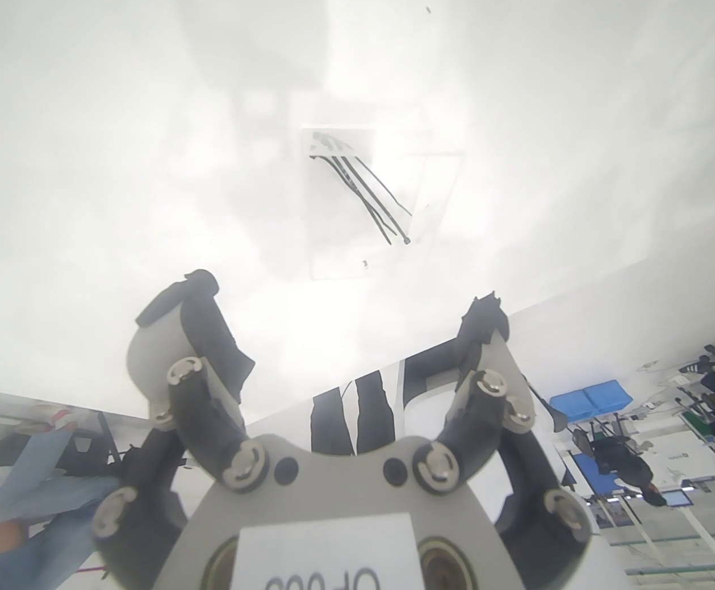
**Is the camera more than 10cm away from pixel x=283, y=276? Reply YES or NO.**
YES.

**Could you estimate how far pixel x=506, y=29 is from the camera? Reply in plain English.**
Estimated at 14cm.

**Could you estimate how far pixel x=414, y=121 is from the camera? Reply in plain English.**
I'd estimate 17cm.

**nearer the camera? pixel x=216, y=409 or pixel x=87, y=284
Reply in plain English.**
Looks like pixel x=216, y=409.

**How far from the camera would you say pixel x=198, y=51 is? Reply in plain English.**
The depth is 13cm.

